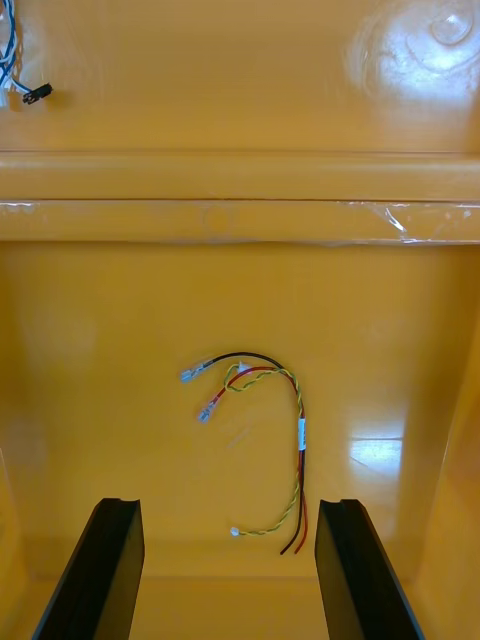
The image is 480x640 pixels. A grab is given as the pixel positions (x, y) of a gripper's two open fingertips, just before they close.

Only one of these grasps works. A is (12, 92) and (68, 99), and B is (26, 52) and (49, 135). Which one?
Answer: B

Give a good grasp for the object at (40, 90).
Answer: [[26, 66], [54, 124]]

